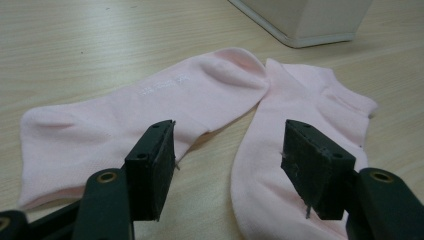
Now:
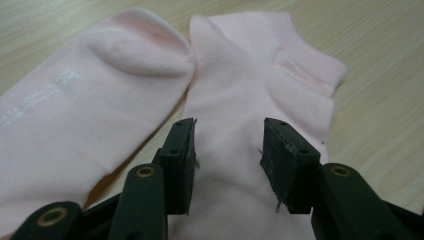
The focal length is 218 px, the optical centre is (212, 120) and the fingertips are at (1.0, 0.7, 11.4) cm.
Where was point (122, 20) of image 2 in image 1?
[222, 55]
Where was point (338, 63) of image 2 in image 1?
[370, 100]
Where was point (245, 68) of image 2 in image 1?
[301, 93]
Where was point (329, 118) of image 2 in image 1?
[365, 129]
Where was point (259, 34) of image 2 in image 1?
[311, 77]
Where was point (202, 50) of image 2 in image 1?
[274, 77]
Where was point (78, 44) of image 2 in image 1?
[191, 62]
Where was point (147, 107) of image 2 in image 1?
[235, 102]
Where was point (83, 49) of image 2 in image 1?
[194, 65]
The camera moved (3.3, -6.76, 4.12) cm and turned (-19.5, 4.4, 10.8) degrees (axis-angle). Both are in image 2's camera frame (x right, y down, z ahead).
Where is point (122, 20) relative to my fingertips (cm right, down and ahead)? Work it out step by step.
Same point in image 1: (222, 55)
Lens distortion: small
Without the rotation = (222, 55) rotated by (19.5, -4.4, -10.8) degrees = (183, -38)
Shift in x = 183 - 122 = 61 px
Pixels from centre = 183 - 212 = -29 px
Depth = (focal length * move right - pixels from centre * move ahead) / shift = (218 * 3.3 - (-29) * 4.12) / 61 = (719.4 - (-119.48)) / 61 = 838.88 / 61 = 13.8 cm
Right of the camera = (x - centre x) * depth / focal length = (122 - 212) * 13.8 / 218 = -5.7 cm
Down from the camera = (y - centre y) * depth / focal length = (20 - 120) * 13.8 / 218 = -6.3 cm
Offset = (right, down, depth) - fingertips = (-5.7, -6.3, 13.8) - (1.0, 0.7, 11.4) = (-6.7, -7.0, 2.4) cm
If I closed now, would that point be between the fingertips? no
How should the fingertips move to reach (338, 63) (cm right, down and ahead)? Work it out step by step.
Same point in image 1: (370, 100)
Lens distortion: small
Without the rotation = (370, 100) rotated by (19.5, -4.4, -10.8) degrees = (348, -8)
Shift in y = -8 - 63 = -71 px
Pixels from centre = -8 - 120 = -128 px
Depth = (focal length * move down - pixels from centre * move ahead) / shift = (218 * (-6.76) - (-128) * 4.12) / (-71) = (-1473.68 - (-527.36)) / (-71) = -946.32 / (-71) = 13.3 cm
Right of the camera = (x - centre x) * depth / focal length = (338 - 212) * 13.3 / 218 = 7.7 cm
Down from the camera = (y - centre y) * depth / focal length = (63 - 120) * 13.3 / 218 = -3.5 cm
Offset = (right, down, depth) - fingertips = (7.7, -3.5, 13.3) - (1.0, 0.7, 11.4) = (6.7, -4.2, 1.9) cm
If I closed now, would that point be between the fingertips? no
